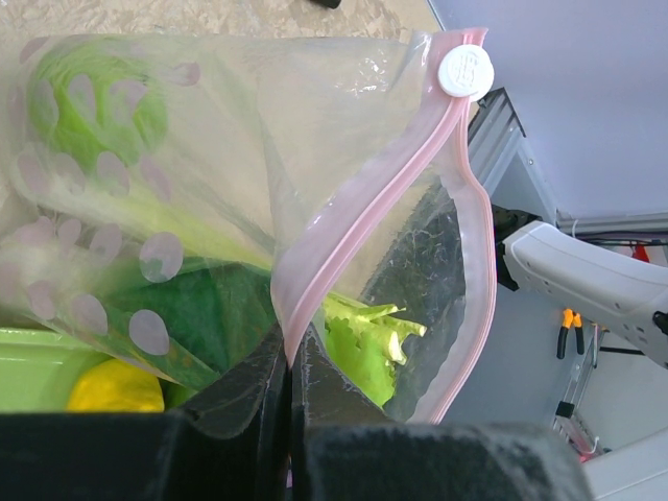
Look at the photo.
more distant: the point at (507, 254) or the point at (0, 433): The point at (507, 254)
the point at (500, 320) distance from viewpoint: 73.2 cm
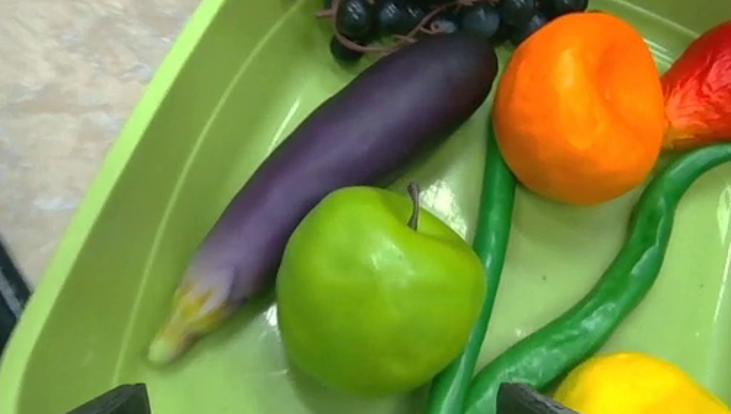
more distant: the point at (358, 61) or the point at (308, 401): The point at (358, 61)
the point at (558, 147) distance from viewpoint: 26.2 cm
